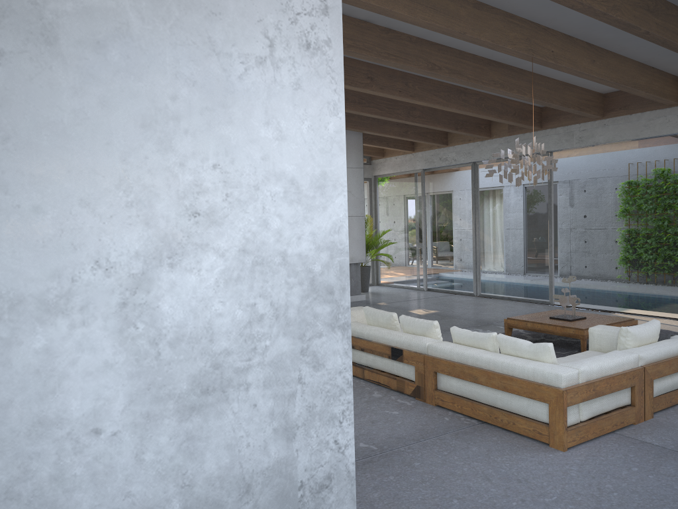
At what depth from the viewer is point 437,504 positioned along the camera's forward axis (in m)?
3.27

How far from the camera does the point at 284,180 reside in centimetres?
173

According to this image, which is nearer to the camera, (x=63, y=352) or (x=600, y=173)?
(x=63, y=352)

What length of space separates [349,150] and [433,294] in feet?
11.7

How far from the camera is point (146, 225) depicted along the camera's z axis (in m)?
1.51

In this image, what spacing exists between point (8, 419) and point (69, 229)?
0.46 meters

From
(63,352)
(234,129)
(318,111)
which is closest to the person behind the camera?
(63,352)

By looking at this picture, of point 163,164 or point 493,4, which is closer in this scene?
point 163,164

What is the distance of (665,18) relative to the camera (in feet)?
19.5

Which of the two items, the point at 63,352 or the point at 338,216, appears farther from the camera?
the point at 338,216

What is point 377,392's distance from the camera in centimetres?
547

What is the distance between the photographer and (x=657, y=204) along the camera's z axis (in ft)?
42.1

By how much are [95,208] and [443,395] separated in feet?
13.0

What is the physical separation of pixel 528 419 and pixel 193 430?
3.20 meters

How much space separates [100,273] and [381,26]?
6.19m

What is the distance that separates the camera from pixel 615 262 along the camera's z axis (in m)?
13.9

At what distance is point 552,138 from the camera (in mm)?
10214

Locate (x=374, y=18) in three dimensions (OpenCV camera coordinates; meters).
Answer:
(0.40, -2.69, 6.70)

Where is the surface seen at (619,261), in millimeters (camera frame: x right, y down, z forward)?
(6477, 161, 13563)

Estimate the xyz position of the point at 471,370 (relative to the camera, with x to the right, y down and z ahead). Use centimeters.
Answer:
(104, 91, 461)

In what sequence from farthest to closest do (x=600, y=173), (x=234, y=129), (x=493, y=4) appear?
(x=600, y=173), (x=493, y=4), (x=234, y=129)

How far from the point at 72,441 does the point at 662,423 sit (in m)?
4.37

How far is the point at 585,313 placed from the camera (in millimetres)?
7380
